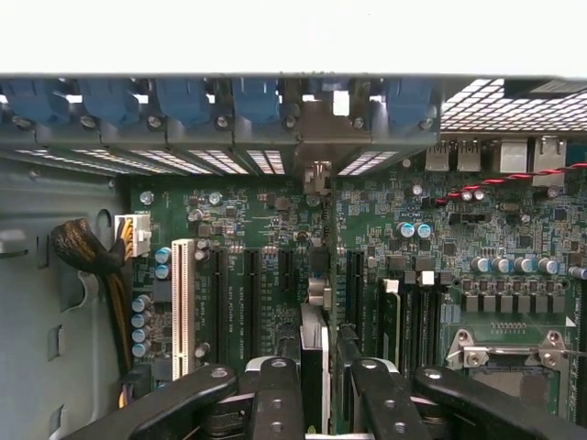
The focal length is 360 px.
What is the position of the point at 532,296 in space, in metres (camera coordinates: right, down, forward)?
(0.144, 0.043, 0.215)

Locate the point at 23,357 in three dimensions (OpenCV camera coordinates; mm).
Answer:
(-108, 53, 144)

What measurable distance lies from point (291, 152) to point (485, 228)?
5.93 inches

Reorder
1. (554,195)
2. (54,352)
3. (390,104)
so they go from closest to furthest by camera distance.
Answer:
1. (390,104)
2. (54,352)
3. (554,195)

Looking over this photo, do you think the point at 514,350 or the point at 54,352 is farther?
the point at 514,350

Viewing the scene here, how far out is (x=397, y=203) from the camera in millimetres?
218

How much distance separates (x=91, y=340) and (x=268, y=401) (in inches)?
5.90

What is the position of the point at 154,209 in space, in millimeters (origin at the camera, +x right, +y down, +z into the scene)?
(-84, -9, 219)

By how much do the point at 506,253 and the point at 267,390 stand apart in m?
0.188

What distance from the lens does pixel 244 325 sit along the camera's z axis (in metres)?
0.220

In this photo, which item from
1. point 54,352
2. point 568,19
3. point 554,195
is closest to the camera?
point 568,19

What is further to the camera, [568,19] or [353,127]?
[353,127]

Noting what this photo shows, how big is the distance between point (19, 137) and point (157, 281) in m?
0.123

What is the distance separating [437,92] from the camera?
107 millimetres

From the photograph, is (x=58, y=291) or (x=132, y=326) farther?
(x=132, y=326)

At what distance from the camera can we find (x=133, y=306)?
214 millimetres

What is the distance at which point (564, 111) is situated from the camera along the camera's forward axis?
146 millimetres

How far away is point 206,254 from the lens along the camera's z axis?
214 mm

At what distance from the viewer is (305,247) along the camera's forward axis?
0.219m

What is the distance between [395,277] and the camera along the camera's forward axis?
21.8cm

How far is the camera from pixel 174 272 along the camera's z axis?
0.680 ft

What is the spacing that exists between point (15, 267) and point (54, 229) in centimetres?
2.3

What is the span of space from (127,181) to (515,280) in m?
0.245
